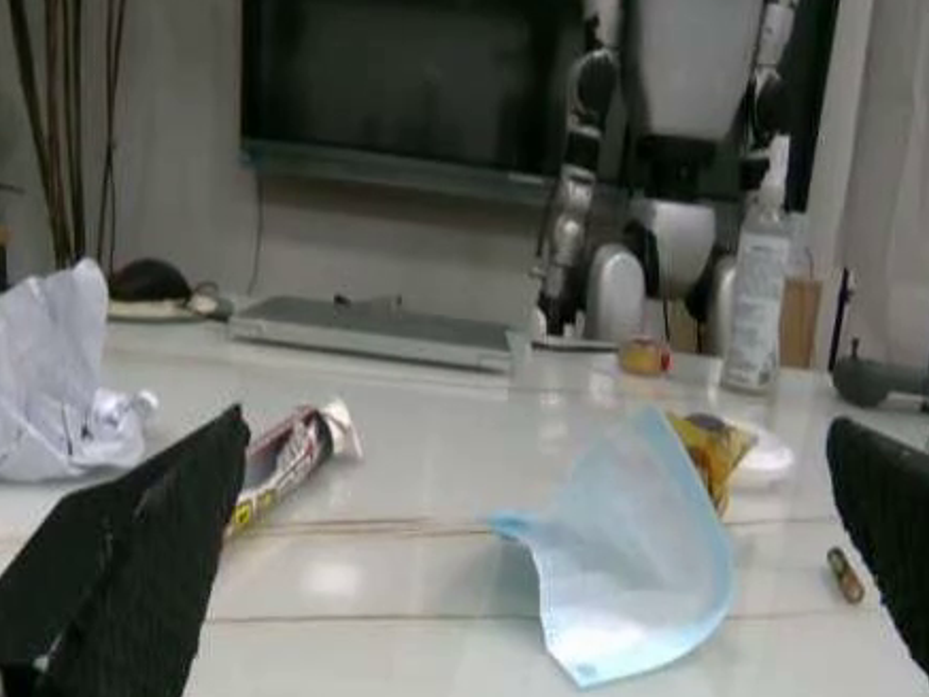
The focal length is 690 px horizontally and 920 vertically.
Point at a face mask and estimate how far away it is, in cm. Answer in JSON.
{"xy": [632, 549], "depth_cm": 34.4}
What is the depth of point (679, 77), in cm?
107.4
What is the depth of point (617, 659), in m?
0.31
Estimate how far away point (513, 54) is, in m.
2.35
